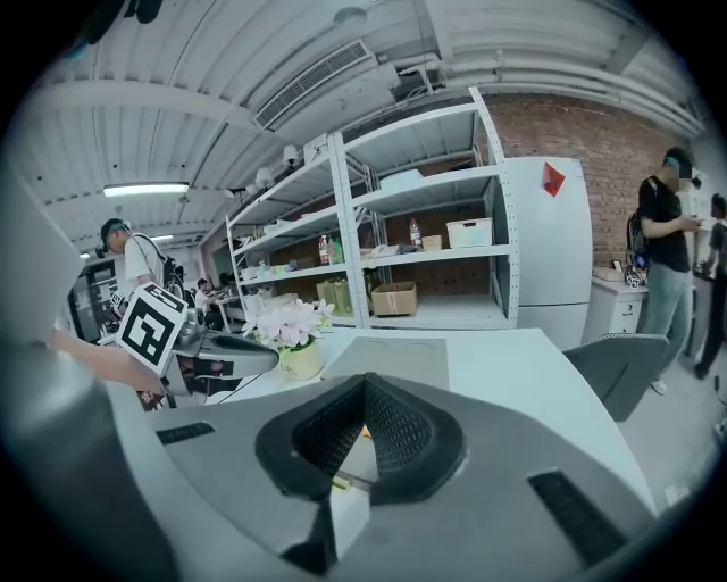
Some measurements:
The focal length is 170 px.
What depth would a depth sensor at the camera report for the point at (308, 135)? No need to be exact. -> 151 centimetres
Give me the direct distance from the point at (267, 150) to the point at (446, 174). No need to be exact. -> 248 centimetres
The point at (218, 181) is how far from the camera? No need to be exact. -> 206 centimetres
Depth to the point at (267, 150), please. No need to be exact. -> 182 centimetres
